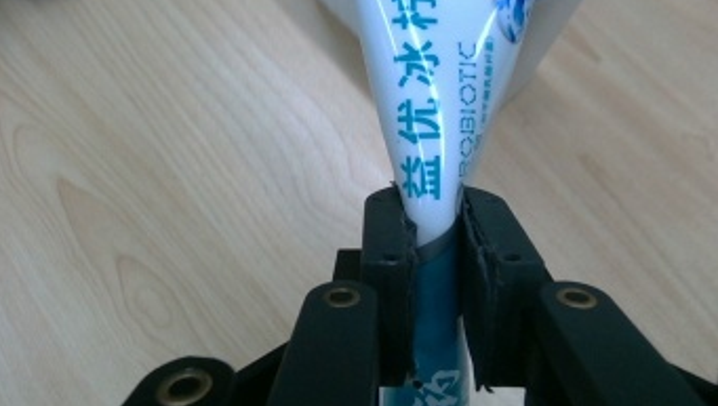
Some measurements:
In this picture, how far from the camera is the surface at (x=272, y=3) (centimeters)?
About 28.0 cm.
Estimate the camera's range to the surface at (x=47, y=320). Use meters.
About 0.233 m.
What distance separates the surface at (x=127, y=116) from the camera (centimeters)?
About 26.2 cm.
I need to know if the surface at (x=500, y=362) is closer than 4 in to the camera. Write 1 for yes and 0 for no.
1
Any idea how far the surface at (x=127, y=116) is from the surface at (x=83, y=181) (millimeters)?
About 42 mm.
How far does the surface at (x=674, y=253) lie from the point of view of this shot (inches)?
About 9.1 in.
